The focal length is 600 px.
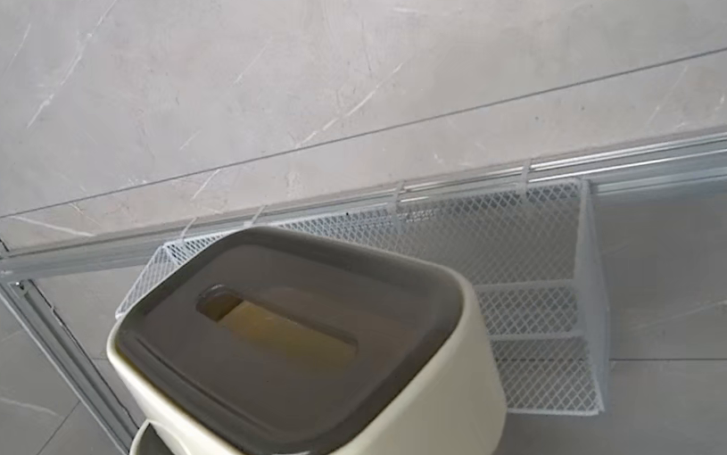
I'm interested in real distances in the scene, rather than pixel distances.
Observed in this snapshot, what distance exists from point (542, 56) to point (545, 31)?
16 millimetres

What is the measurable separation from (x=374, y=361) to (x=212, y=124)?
399mm

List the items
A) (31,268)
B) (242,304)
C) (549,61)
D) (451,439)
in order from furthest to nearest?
(31,268), (549,61), (242,304), (451,439)

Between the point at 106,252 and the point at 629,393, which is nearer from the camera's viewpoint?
the point at 629,393

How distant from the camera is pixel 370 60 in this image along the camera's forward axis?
0.489 meters

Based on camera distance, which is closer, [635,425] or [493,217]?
[493,217]

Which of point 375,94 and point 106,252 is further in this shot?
point 106,252

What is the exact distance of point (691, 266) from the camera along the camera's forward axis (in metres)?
0.498

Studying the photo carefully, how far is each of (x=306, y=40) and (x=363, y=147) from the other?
9.4 centimetres

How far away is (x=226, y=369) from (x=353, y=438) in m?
0.078

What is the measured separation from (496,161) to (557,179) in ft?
0.187

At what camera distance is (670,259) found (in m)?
0.500

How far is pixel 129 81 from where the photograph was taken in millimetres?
574

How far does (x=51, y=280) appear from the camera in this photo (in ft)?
2.669

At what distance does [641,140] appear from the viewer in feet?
1.471

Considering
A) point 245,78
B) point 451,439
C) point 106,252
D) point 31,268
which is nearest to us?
point 451,439

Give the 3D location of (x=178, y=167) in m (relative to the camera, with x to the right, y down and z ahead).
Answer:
(-0.193, -0.055, 0.614)

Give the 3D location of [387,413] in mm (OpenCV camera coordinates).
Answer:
(7, 62, 205)

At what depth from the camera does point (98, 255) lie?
714 mm

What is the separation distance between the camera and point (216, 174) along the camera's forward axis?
1.973 ft

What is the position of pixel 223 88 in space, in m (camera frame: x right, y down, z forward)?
(-0.128, -0.112, 0.545)

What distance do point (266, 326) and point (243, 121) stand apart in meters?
0.320

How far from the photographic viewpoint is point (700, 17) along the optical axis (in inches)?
15.69
